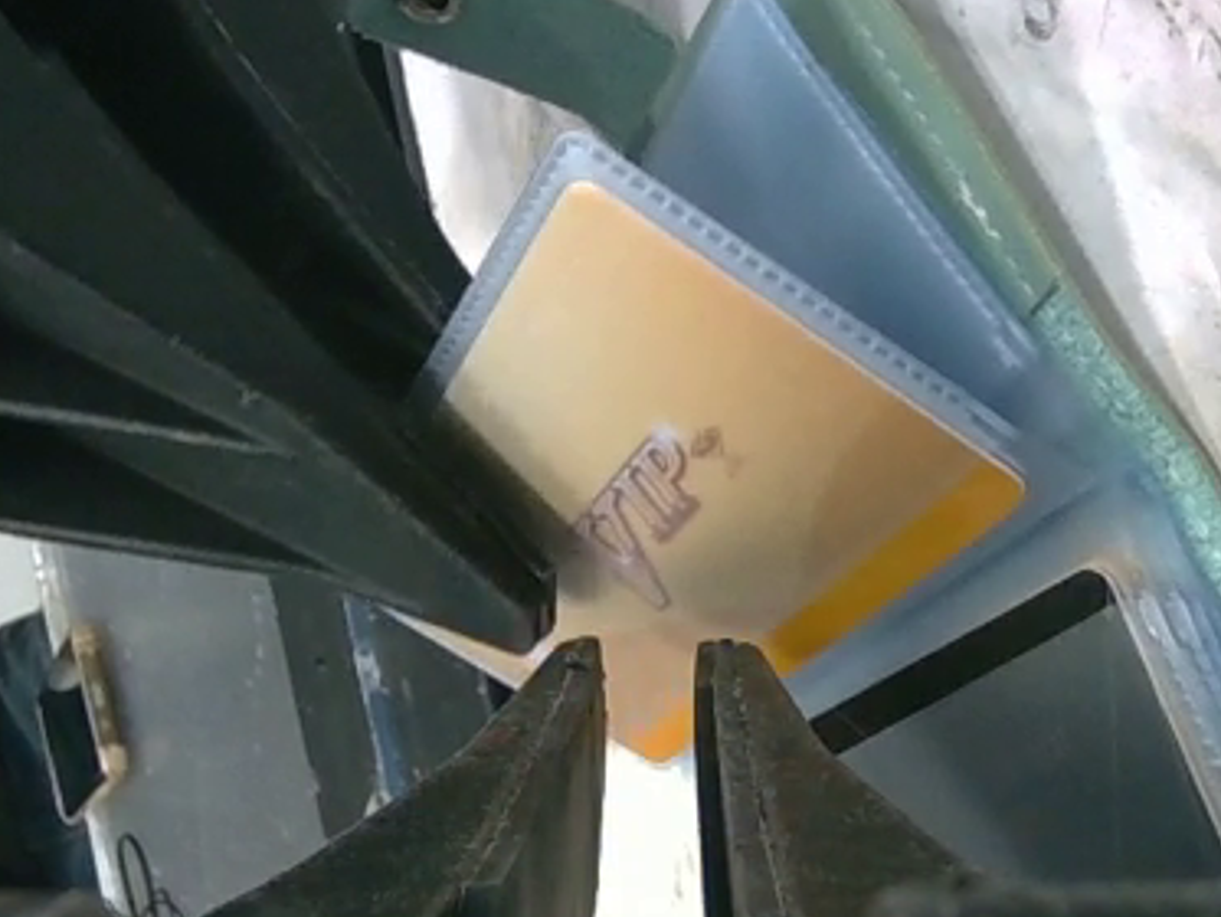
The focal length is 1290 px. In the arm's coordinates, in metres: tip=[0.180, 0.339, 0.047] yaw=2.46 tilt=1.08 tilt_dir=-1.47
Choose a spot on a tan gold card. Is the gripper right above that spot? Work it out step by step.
Tan gold card: at (757, 479)
Spot straight below the gripper: (851, 623)
Error right in the picture ~ 0.012 m (as if seen from straight overhead; perspective puts the point's pixel left of the landing spot)
Error up in the picture ~ 0.024 m
Picture right, in the arm's axes = (cos(yaw), sin(yaw)) = (cos(2.46), sin(2.46)) = (-0.777, 0.630)
Picture up, in the arm's axes = (-sin(yaw), cos(yaw)) = (-0.630, -0.777)
Move = error right * picture right + error up * picture up = 0.012 * (-0.777, 0.630) + 0.024 * (-0.630, -0.777) = (-0.024, -0.011) m
Target = tip + move = (0.180, 0.339) + (-0.024, -0.011) = (0.156, 0.328) m
Distance to move = sqrt((-0.024)**2 + (-0.011)**2) = 0.026 m
Lined up (within 0.02 m)? 0.026 >= 0.02, so no
